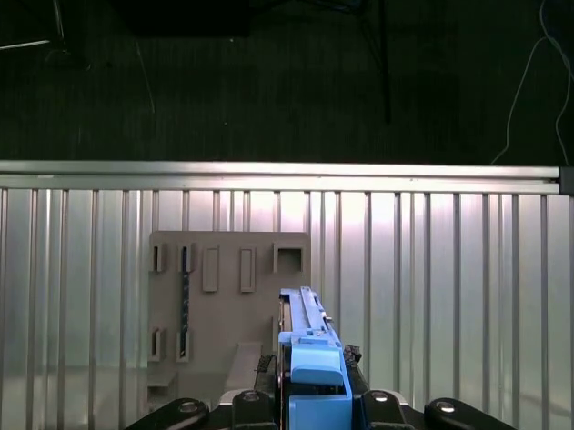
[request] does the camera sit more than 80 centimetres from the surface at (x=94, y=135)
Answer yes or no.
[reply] yes
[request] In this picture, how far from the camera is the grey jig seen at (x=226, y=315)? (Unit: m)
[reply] 0.456 metres
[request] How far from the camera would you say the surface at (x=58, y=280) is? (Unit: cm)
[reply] 46.3 centimetres
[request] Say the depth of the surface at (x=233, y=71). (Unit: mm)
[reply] 1298 millimetres
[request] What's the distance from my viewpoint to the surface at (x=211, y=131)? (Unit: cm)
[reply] 129.0 centimetres
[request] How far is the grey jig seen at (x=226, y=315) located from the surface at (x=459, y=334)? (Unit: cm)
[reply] 30.6 centimetres
